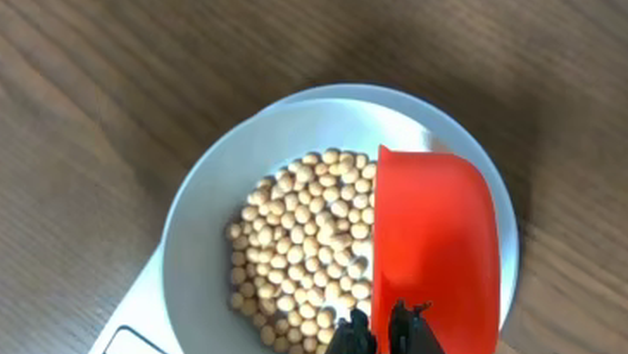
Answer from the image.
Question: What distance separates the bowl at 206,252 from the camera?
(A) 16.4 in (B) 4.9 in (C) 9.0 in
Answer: (C)

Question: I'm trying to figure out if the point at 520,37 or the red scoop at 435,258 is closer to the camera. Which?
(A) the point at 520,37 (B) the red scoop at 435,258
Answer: (B)

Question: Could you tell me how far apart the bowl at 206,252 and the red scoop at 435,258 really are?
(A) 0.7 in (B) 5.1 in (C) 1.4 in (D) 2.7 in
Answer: (B)

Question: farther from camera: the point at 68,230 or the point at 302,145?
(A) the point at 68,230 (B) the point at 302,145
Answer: (A)

